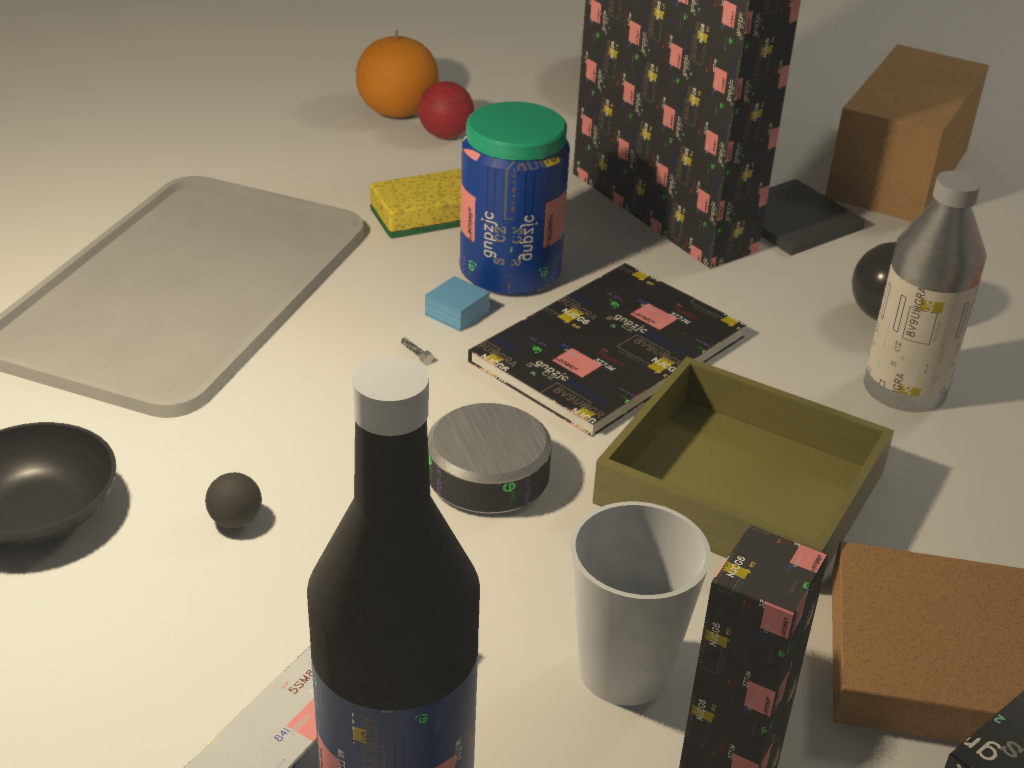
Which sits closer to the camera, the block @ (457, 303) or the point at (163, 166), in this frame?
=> the block @ (457, 303)
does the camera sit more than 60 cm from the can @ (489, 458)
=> yes
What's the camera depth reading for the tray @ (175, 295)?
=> 111.4 cm
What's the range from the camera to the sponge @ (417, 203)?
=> 120.3 cm
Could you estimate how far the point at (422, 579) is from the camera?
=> 57.0 cm
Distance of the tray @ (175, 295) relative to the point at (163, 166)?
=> 23.2 cm
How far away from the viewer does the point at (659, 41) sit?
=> 114.5 cm
